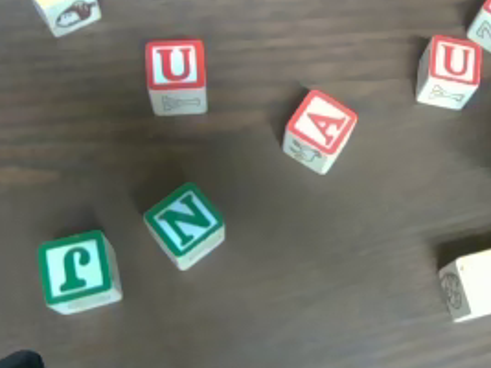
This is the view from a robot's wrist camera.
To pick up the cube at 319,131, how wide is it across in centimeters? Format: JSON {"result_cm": 3.1}
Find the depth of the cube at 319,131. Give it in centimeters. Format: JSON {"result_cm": 31.5}
